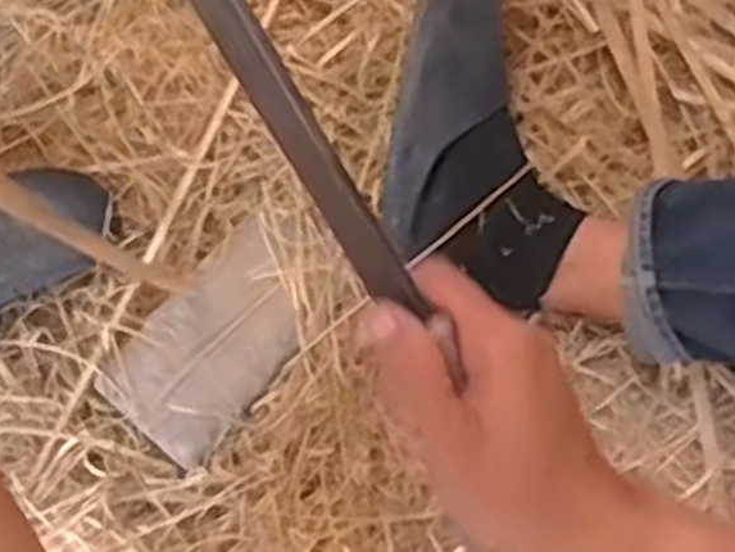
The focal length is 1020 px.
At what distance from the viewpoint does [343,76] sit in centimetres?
86.7

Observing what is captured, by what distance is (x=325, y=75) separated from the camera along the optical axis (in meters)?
0.863

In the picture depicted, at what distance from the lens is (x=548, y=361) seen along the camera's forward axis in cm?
41.3

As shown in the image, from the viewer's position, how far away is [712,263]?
0.705 meters

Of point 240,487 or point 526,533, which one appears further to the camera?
point 240,487

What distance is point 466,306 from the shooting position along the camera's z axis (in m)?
0.418

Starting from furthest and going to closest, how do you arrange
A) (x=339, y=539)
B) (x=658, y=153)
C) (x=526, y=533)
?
(x=658, y=153), (x=339, y=539), (x=526, y=533)

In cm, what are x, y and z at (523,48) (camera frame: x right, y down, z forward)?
(13.2, -19.3, 87.4)

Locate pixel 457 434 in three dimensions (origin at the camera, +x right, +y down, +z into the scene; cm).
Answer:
(3.5, 6.2, 40.5)

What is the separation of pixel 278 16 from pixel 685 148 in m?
0.354

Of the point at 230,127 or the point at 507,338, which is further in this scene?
the point at 230,127

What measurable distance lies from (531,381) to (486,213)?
0.393 meters

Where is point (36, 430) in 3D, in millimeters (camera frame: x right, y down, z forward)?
(-253, 118, 774)

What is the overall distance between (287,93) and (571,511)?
195mm

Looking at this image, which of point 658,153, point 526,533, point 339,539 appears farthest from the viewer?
point 658,153

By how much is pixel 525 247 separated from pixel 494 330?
1.248ft

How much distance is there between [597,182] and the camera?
852 millimetres

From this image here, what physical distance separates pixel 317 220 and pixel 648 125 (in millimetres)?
281

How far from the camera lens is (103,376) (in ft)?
2.593

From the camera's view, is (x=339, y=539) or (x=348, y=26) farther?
(x=348, y=26)

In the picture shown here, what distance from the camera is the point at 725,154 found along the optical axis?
2.783 ft

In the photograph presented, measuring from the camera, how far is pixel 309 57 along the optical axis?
86.1 cm

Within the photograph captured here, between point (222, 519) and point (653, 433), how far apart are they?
13.64 inches
